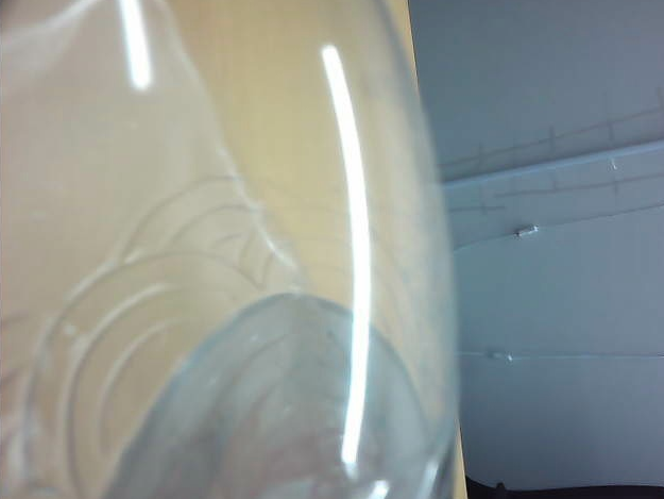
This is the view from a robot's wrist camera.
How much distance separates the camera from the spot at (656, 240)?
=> The scene depth at the spot at (656, 240) is 1.43 m.
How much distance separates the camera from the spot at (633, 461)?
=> The spot at (633, 461) is at a depth of 1.45 m.
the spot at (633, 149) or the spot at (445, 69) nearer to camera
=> Of the two, the spot at (633, 149) and the spot at (445, 69), the one nearest the camera is the spot at (633, 149).
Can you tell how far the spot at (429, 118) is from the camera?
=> The photo places the spot at (429, 118) at a depth of 1.77 m.
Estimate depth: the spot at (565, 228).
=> In camera coordinates, the spot at (565, 228) has a depth of 1.55 m.
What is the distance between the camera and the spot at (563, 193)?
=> Measured from the camera, the spot at (563, 193) is 1.55 m away.
